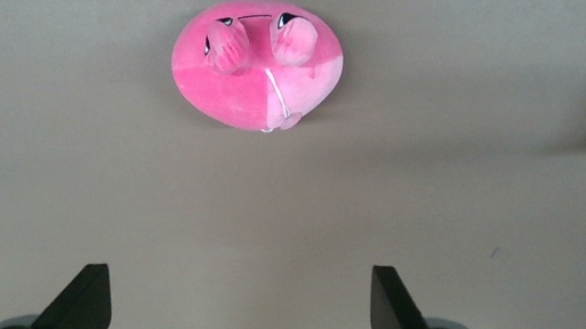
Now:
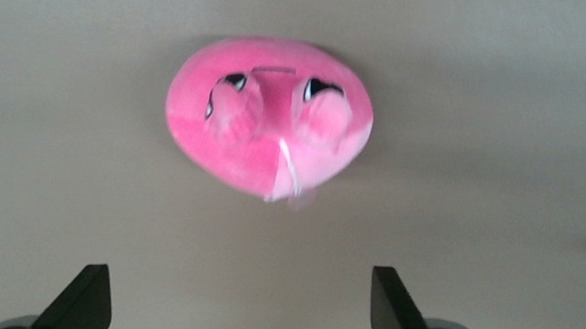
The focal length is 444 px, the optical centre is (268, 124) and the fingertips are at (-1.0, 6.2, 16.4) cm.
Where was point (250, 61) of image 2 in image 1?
[235, 11]
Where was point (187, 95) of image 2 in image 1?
[188, 50]
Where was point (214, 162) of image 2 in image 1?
[216, 102]
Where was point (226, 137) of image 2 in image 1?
[222, 59]
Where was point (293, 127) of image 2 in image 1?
[273, 53]
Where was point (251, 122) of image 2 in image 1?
[240, 49]
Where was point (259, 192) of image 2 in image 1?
[257, 123]
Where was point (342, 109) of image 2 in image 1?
[308, 28]
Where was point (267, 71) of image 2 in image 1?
[249, 17]
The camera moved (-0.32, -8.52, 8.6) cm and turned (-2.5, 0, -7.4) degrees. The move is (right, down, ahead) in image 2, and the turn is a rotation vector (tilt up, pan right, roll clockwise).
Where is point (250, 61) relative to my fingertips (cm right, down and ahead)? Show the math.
Same point in image 1: (235, 11)
Lens distortion: small
Corrected for the turn = (235, 11) rotated by (2.5, 0, 7.4) degrees = (251, -13)
Parallax in y = -13 − 61 = -74 px
Pixels from centre = -13 − 124 = -137 px
Depth = (focal length × move down − pixels from centre × move ahead) ÷ parallax = (444 × (-8.52) − (-137) × 8.6) ÷ (-74) = (-3782.88 − (-1178.2)) ÷ (-74) = -2604.68 ÷ (-74) = 35.2 cm
Right of the camera = (x − centre x) × depth ÷ focal length = (250 − 268) × 35.2 ÷ 444 = -1.4 cm
Down from the camera = (y − centre y) × depth ÷ focal length = (61 − 124) × 35.2 ÷ 444 = -5.0 cm
From the fingertips = (right, down, depth) − fingertips = (-1.4, -5.0, 35.2) − (-1.0, 6.2, 16.4) = (-0.4, -11.2, 18.8) cm
Between the fingers? no
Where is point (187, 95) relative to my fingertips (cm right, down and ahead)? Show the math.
Same point in image 1: (188, 50)
Lens distortion: small
Corrected for the turn = (188, 50) rotated by (2.5, 0, 7.4) degrees = (199, 20)
Parallax in y = 20 − 95 = -75 px
Pixels from centre = 20 − 124 = -104 px
Depth = (focal length × move down − pixels from centre × move ahead) ÷ parallax = (444 × (-8.52) − (-104) × 8.6) ÷ (-75) = (-3782.88 − (-894.4)) ÷ (-75) = -2888.48 ÷ (-75) = 38.5 cm
Right of the camera = (x − centre x) × depth ÷ focal length = (187 − 268) × 38.5 ÷ 444 = -7.0 cm
Down from the camera = (y − centre y) × depth ÷ focal length = (95 − 124) × 38.5 ÷ 444 = -2.5 cm
From the fingertips = (right, down, depth) − fingertips = (-7.0, -2.5, 38.5) − (-1.0, 6.2, 16.4) = (-6.0, -8.7, 22.1) cm
Between the fingers? no
